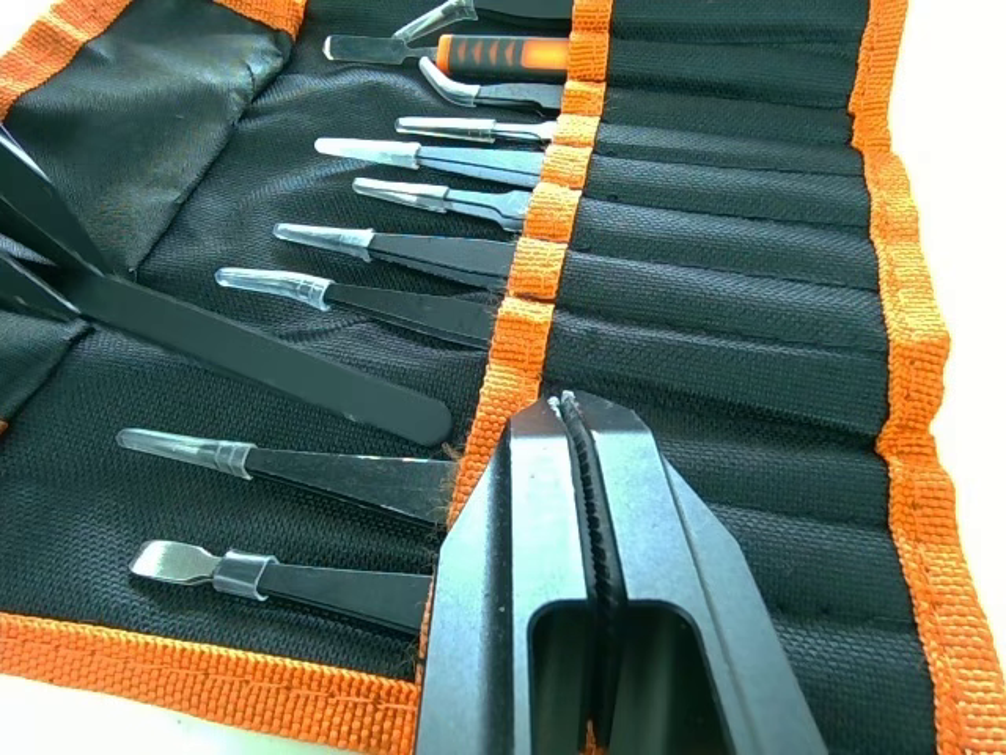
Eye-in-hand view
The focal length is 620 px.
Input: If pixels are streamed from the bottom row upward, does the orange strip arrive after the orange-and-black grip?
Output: no
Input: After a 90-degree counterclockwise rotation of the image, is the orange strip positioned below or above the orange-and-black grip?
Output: above
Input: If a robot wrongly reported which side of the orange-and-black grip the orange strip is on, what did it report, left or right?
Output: left
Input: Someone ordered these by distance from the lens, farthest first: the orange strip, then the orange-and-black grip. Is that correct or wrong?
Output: wrong
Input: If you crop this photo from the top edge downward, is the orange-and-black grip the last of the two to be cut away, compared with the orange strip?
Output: no
